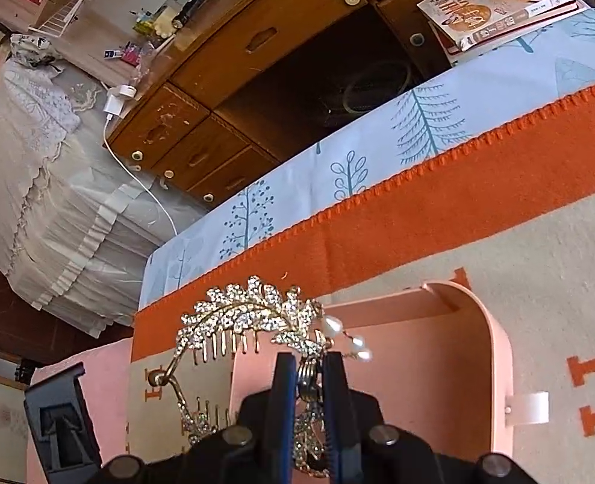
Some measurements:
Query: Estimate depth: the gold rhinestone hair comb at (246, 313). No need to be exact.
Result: 13 cm
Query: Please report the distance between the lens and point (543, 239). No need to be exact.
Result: 18 cm
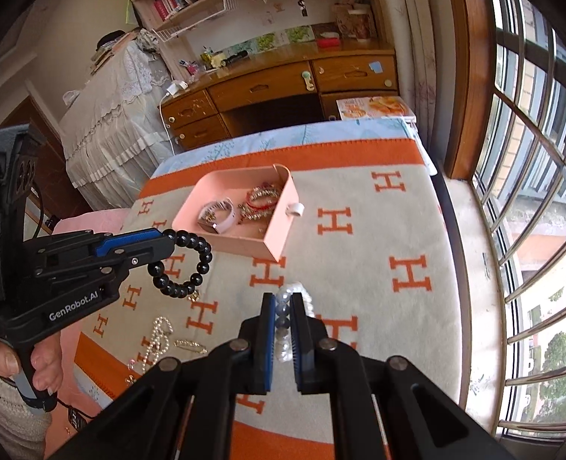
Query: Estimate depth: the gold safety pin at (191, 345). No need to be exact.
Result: 25 cm
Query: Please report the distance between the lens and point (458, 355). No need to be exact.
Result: 16 cm
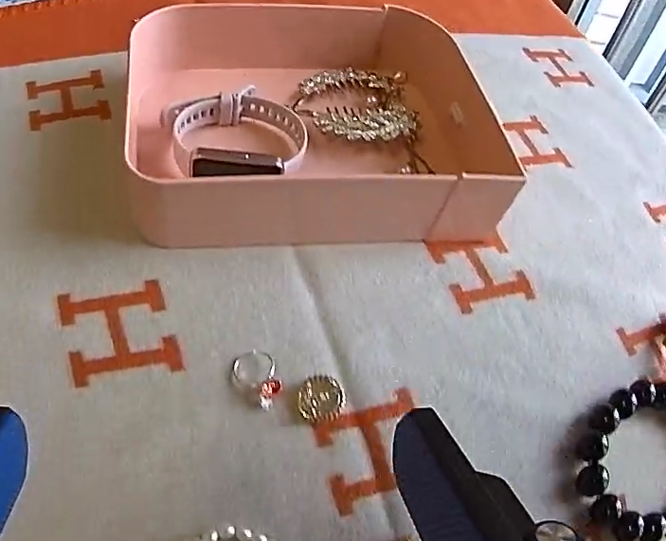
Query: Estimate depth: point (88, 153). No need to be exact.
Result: 27 cm
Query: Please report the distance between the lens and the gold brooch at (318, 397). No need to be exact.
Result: 23 cm
